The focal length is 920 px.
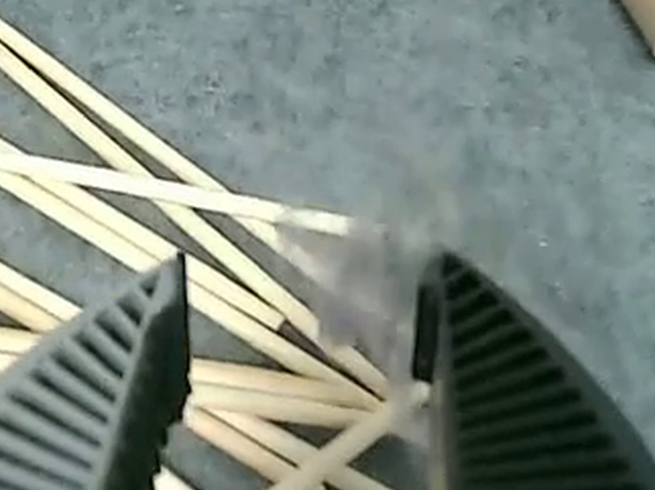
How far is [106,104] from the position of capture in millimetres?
255

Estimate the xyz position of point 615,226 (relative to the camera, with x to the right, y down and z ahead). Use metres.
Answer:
(0.080, -0.006, 0.264)

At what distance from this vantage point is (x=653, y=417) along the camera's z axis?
0.249 meters

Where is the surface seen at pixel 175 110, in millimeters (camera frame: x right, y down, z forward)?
(-43, -38, 260)

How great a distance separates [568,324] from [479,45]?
8.9 cm

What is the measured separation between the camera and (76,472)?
0.300 feet

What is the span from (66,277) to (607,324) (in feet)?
0.469

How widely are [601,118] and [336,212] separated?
0.086 m

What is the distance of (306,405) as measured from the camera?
0.220 m

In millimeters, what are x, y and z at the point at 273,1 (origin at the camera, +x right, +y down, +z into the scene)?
(-17, -76, 280)

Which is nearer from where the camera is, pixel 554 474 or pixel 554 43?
pixel 554 474

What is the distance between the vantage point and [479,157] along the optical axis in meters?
0.267

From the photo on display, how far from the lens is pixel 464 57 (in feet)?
0.921

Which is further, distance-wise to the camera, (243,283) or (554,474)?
(243,283)

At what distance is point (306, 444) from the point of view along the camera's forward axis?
0.224m

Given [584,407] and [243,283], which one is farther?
[243,283]

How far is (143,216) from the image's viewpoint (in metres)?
0.244

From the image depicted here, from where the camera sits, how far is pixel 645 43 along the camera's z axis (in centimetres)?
29.1

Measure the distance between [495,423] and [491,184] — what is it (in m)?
0.171

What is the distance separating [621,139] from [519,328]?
17.5 centimetres
